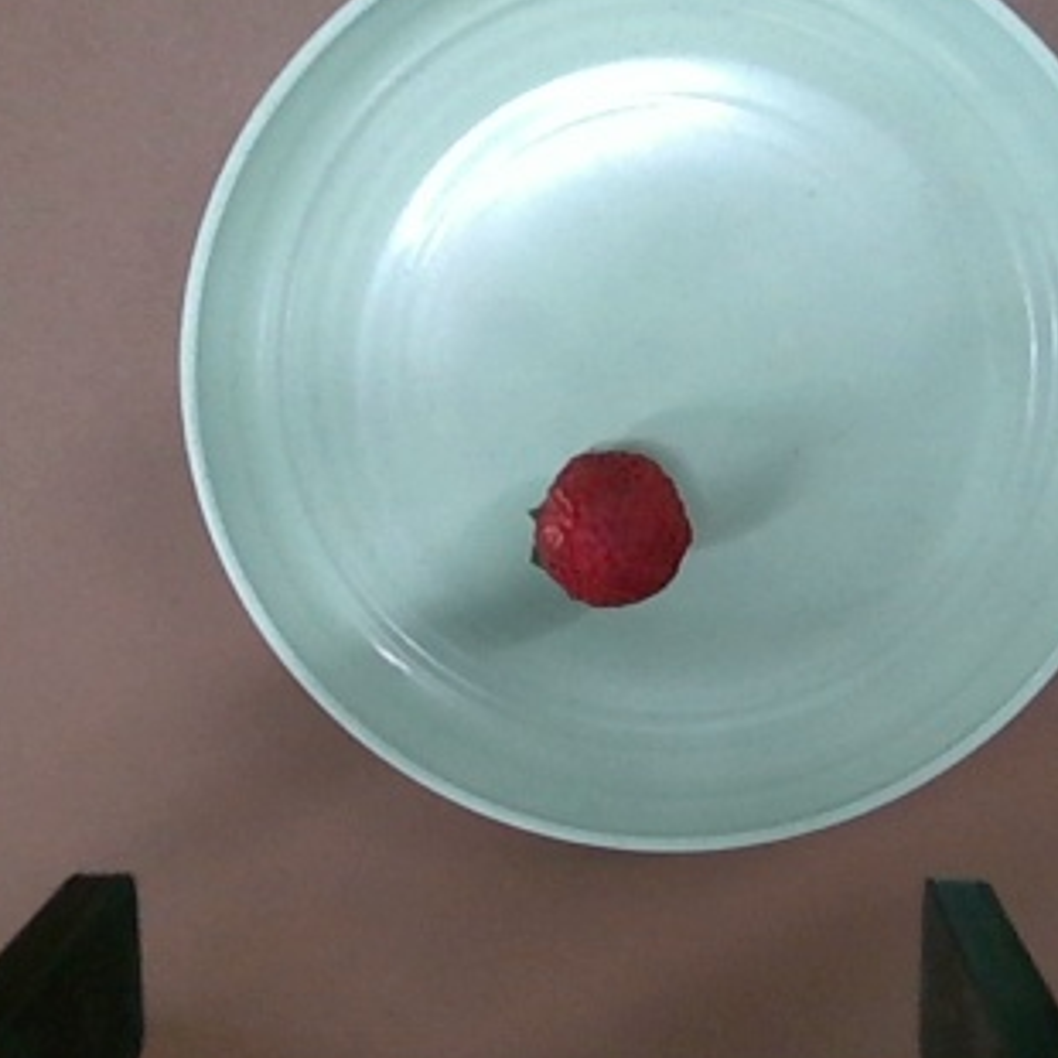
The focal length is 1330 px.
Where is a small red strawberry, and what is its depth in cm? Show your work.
Location: (612, 530)
Opposite edges: (559, 474), (668, 582)
Size in the image = √((668 − 559)² + (582 − 474)²) = 153 px
True size ≈ 3.1 cm
Distance from the camera = focal length × true size / size in the image = 1330 × 3.1 / 153 = 26.9 cm
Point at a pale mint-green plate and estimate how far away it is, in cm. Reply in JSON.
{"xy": [694, 172], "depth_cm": 27.7}
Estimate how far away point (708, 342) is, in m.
0.283
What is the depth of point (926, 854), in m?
0.309
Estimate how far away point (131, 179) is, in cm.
28.4
